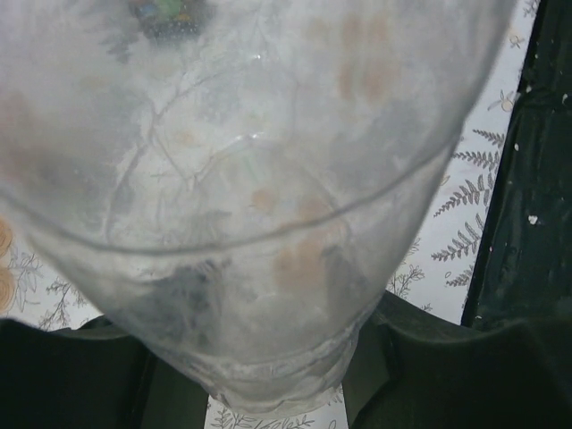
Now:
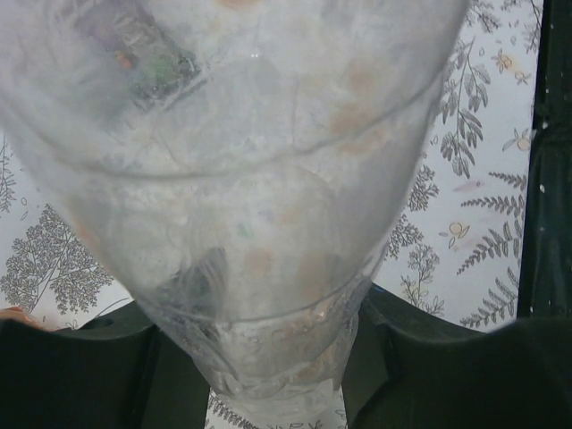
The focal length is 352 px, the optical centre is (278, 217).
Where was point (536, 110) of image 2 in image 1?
[523, 74]
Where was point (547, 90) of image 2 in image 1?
[536, 56]
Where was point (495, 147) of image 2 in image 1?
[482, 106]
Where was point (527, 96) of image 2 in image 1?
[518, 59]
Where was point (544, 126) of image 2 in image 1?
[528, 90]
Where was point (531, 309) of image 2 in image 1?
[490, 249]
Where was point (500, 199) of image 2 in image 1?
[479, 154]
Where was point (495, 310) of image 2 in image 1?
[461, 248]
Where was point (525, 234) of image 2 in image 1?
[495, 186]
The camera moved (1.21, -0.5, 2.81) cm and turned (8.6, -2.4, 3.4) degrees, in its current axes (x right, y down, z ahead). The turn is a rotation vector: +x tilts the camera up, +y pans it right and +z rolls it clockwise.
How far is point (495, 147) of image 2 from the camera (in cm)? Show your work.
Same point in image 1: (482, 106)
Lens distortion: small
Without the rotation = (482, 106) rotated by (-8.6, 2.4, -3.4) degrees = (489, 148)
Parallax in x = 489 - 495 = -6 px, too small to triangulate
Depth by eye ≈ 22.6 cm
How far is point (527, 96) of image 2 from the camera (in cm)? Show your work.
Same point in image 1: (518, 59)
Lens distortion: small
Without the rotation = (518, 59) rotated by (-8.6, 2.4, -3.4) degrees = (518, 102)
Parallax in x = 518 - 527 = -9 px, too small to triangulate
Depth by eye ≈ 23.3 cm
